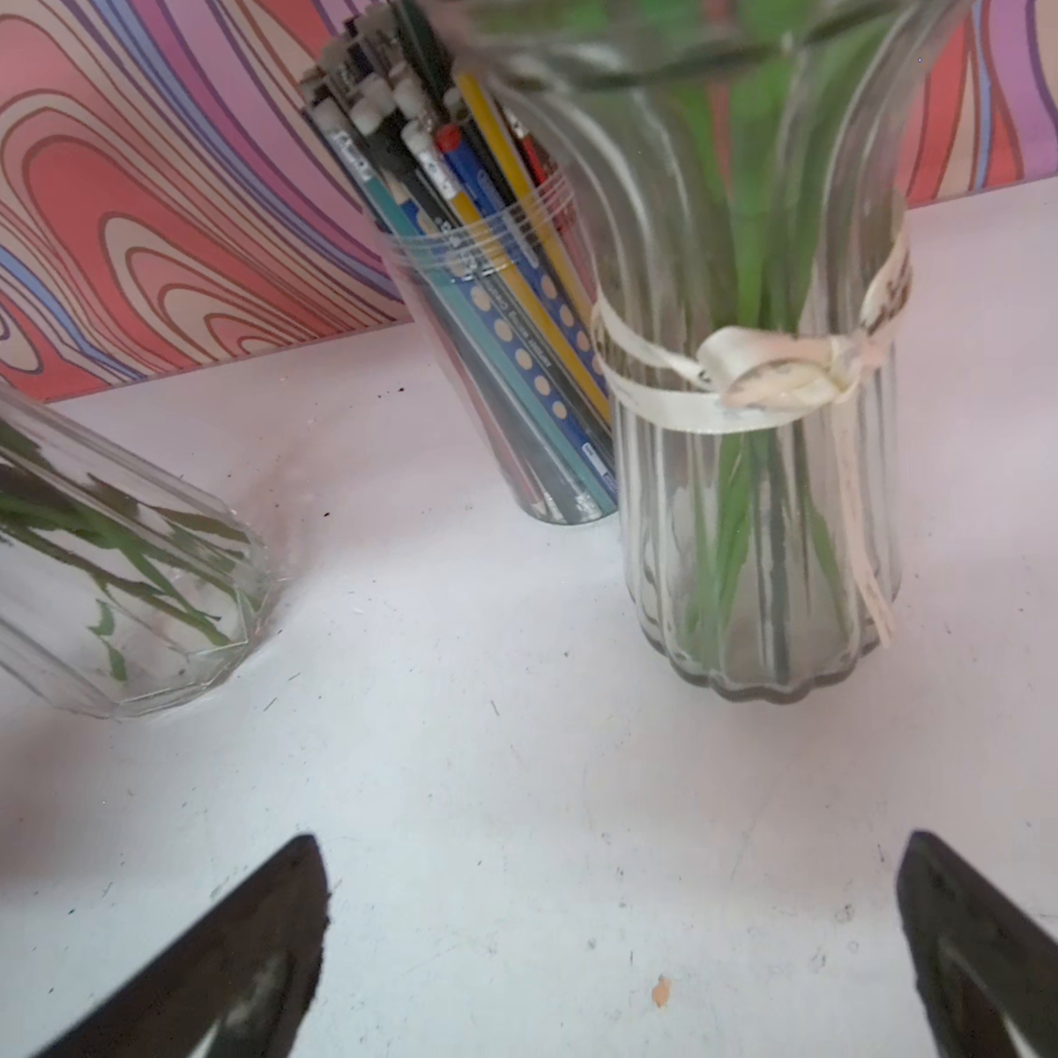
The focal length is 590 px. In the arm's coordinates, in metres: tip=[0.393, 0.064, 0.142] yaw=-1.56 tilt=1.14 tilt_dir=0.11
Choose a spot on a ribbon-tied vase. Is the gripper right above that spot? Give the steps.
Ribbon-tied vase: pixel (760, 513)
Where the gripper would land: (704, 949)
Offset right in the picture ≈ 0.033 m
Offset up in the picture ≈ 0.083 m
Picture right, in the arm's axes = (cos(yaw), sin(yaw)) = (cos(-1.56), sin(-1.56)) = (0.011, -1.000)
Picture up, in the arm's axes = (-sin(yaw), cos(yaw)) = (1.000, 0.011)
Move = offset right * picture right + offset up * picture up = 0.033 * (0.011, -1.000) + 0.083 * (1.000, 0.011) = (0.083, -0.032) m
Goal = tip + move = (0.393, 0.064) + (0.083, -0.032) = (0.476, 0.032) m
Length of the move = sqrt(0.083^2 + (-0.032)^2) = 0.089 m
Lined up (within 0.02 m)? 0.089 >= 0.02, so no
